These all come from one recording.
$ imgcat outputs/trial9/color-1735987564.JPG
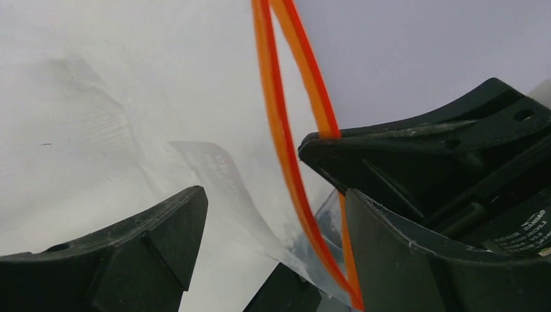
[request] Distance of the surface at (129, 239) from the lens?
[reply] approx. 8.2 centimetres
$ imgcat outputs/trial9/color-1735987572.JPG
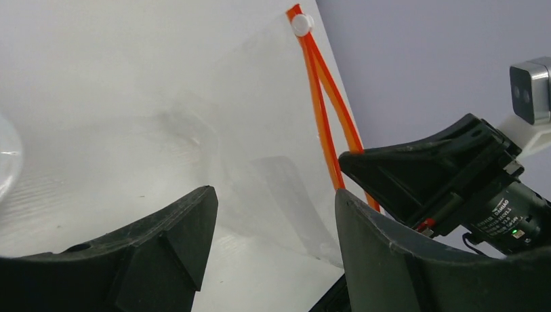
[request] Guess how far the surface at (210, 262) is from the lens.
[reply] approx. 42.7 centimetres
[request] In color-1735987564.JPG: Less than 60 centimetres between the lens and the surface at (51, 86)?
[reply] yes
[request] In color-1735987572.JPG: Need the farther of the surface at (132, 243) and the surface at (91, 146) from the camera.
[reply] the surface at (91, 146)
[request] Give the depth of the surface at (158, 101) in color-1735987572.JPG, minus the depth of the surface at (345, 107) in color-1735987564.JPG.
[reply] -33.1 centimetres
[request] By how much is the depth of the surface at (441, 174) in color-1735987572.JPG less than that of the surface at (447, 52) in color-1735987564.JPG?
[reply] 37.7 centimetres
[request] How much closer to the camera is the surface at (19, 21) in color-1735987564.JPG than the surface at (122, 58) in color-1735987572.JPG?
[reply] 12.8 centimetres
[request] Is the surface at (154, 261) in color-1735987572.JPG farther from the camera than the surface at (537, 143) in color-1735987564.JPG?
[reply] no
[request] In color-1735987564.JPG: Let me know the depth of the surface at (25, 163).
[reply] approx. 25.9 centimetres
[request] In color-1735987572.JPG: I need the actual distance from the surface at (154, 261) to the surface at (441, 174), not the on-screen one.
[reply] approx. 22.1 centimetres
